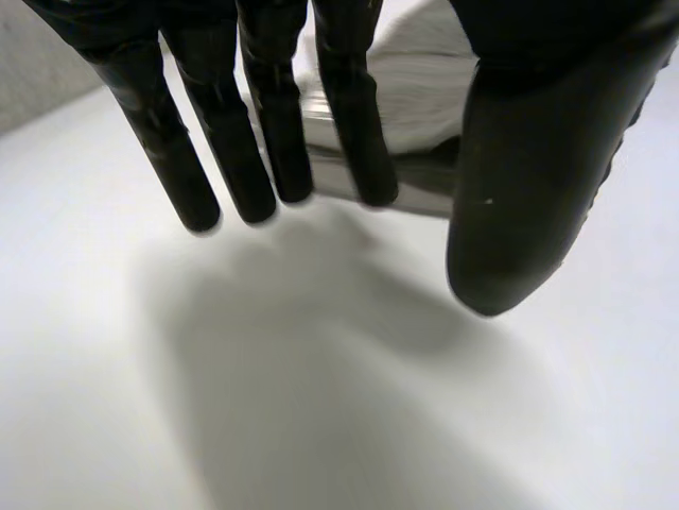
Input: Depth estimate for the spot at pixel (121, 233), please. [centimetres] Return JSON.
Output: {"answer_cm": 23.2}
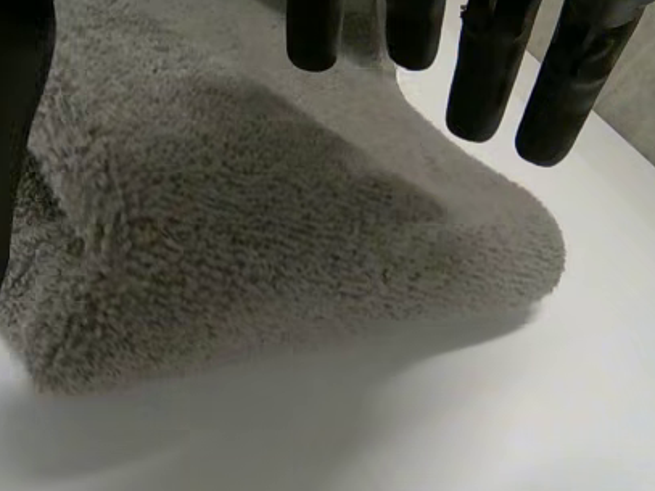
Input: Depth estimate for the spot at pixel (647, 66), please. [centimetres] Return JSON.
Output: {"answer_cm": 62.9}
